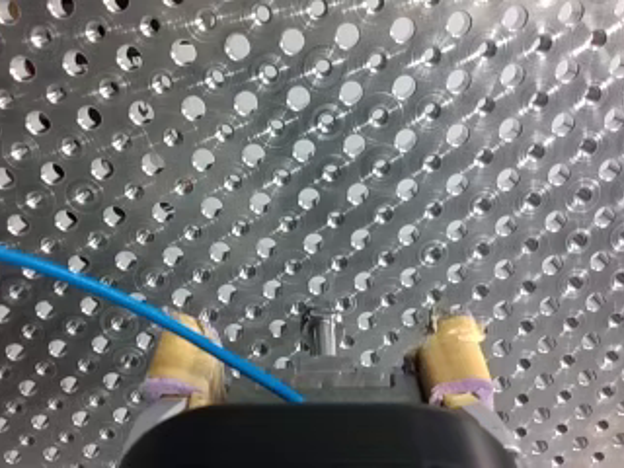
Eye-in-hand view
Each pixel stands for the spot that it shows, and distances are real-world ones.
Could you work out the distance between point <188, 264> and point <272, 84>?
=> ~8.3 cm
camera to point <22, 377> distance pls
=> ~27.1 cm
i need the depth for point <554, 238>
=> ~24.6 cm
